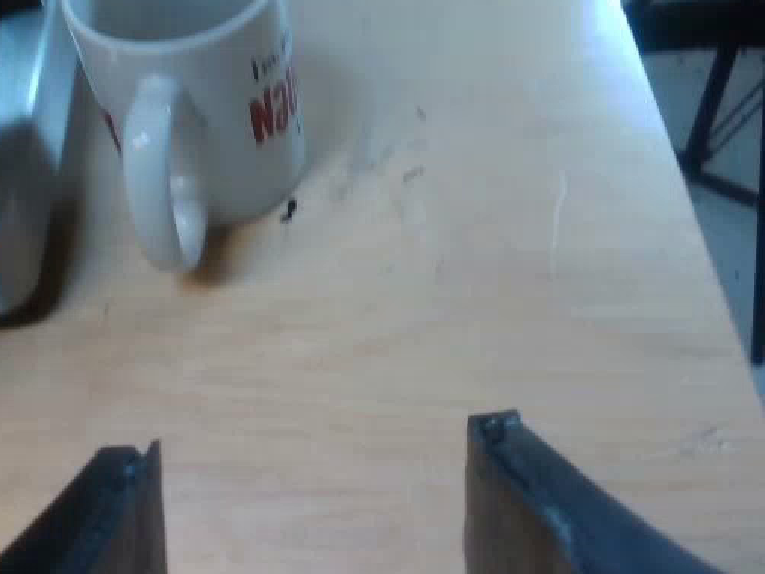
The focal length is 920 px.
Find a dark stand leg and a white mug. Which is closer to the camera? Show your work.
Dark stand leg: at (727, 46), depth ~ 116.5 cm
White mug: at (193, 53), depth ~ 32.0 cm
Comparison: 32.0 < 116.5
Closer to the camera: white mug
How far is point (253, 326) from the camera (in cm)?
36.4
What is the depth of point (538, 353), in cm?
34.3
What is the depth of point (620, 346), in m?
0.341
